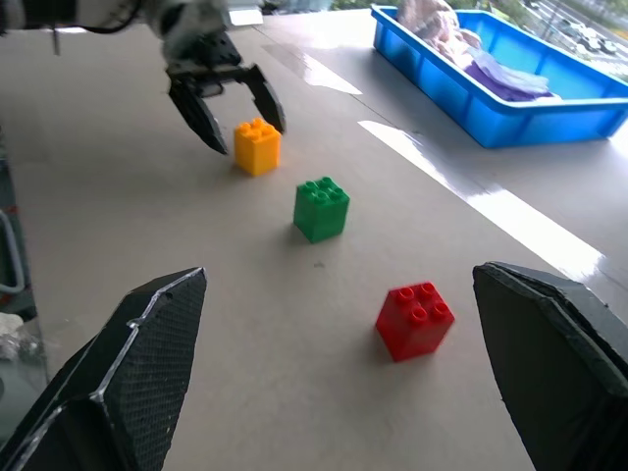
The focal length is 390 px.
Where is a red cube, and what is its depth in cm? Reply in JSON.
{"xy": [415, 319], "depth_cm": 21.3}
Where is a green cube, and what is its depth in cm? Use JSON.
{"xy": [321, 205], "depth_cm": 27.7}
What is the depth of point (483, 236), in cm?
32.0
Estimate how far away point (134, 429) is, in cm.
6.3
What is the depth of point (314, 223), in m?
0.285
